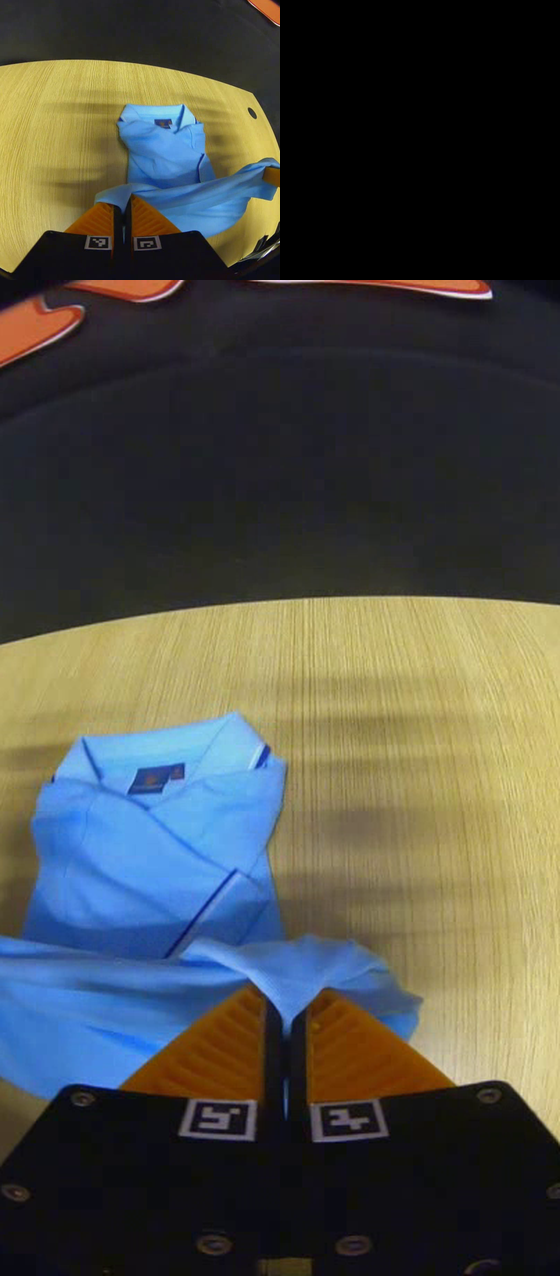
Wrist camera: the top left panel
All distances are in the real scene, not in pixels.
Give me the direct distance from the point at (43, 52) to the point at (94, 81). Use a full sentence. As the crow flies, the point at (43, 52) to the point at (94, 81) is 20.5 cm.
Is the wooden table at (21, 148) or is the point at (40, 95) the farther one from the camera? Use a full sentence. Of the wooden table at (21, 148) and the point at (40, 95), the one sitting further away is the point at (40, 95).
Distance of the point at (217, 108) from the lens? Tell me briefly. The depth of the point at (217, 108) is 38.1 cm.
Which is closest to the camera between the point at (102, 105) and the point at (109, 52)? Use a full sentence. Checking the point at (102, 105) against the point at (109, 52), the one with less depth is the point at (102, 105).
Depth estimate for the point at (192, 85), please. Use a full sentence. Looking through the camera, the point at (192, 85) is about 40.2 cm away.
